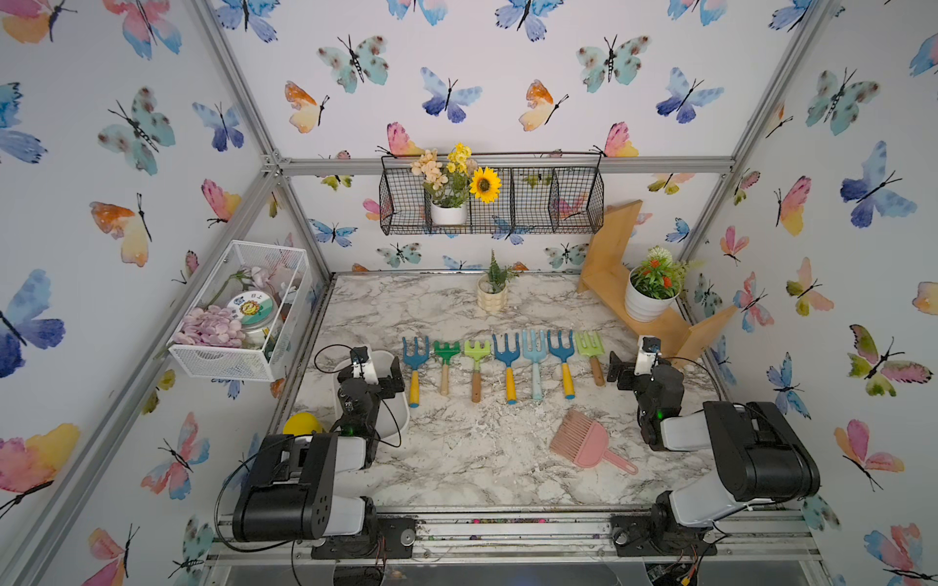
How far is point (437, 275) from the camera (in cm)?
126.5
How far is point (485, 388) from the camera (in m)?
0.975
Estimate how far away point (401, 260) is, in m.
1.244
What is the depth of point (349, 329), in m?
1.094
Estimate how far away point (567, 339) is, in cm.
107.2
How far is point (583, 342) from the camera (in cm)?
106.3
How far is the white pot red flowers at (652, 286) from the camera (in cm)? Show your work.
True size ≈ 18.3 cm
Edge pixels: (631, 317), (672, 256)
Apparent size = √((672 - 631)² + (317 - 256)²) = 73 px
Focal length ≈ 370 px
Distance from the camera = focal length × true size / apparent size = 370 × 18.3 / 73 = 92.8 cm
